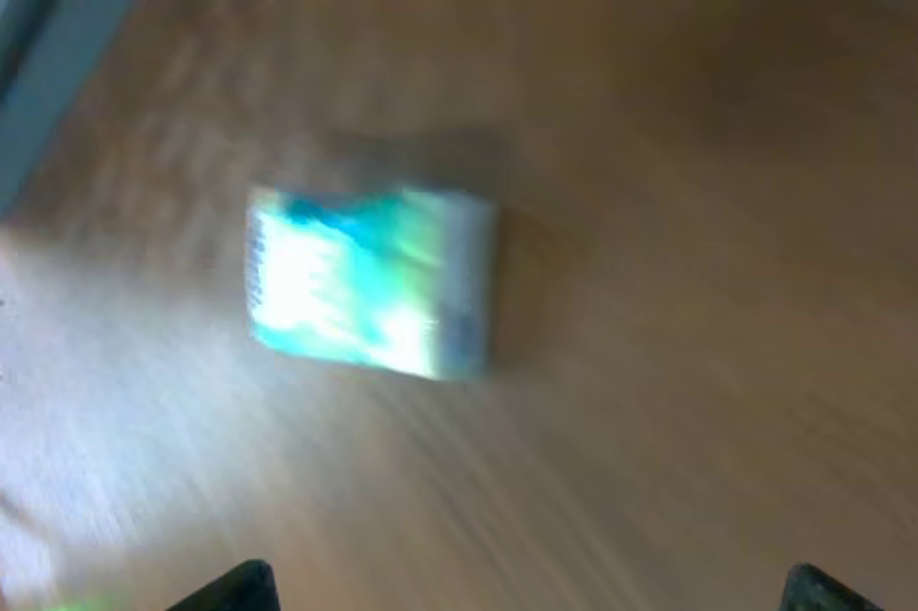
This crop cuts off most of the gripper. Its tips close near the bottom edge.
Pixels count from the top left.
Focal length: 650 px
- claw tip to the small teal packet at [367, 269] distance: 4.6 inches
